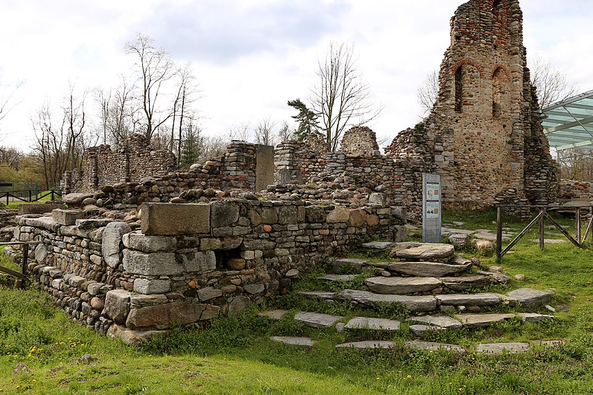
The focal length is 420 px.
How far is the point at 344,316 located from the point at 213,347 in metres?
1.97

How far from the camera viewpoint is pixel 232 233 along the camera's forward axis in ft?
21.5

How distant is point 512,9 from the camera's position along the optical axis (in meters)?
18.6

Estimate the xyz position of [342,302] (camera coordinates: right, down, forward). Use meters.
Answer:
(0.74, 1.66, 6.71)

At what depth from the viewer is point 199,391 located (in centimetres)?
391

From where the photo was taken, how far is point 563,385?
13.6 feet

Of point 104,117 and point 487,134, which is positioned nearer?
point 487,134

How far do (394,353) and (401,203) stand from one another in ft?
36.9

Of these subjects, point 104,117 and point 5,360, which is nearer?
point 5,360

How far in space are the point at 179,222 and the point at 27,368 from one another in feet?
7.67

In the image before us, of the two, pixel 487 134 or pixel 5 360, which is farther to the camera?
pixel 487 134

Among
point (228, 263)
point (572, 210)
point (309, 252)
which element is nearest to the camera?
point (228, 263)

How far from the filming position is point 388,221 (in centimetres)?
999

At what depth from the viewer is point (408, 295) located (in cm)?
671

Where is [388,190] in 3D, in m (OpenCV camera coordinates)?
(3.42, -0.25, 15.74)

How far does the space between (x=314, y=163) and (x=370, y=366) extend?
11.2 metres

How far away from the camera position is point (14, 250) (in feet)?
32.2

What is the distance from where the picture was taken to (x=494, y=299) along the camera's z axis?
6454mm

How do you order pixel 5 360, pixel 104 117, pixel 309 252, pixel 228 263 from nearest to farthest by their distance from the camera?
pixel 5 360 → pixel 228 263 → pixel 309 252 → pixel 104 117

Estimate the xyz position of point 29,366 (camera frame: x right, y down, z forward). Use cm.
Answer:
(-300, 189, 485)

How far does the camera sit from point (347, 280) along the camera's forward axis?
7.28 metres

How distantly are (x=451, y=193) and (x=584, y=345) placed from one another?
13.3m

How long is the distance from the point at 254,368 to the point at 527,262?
266 inches
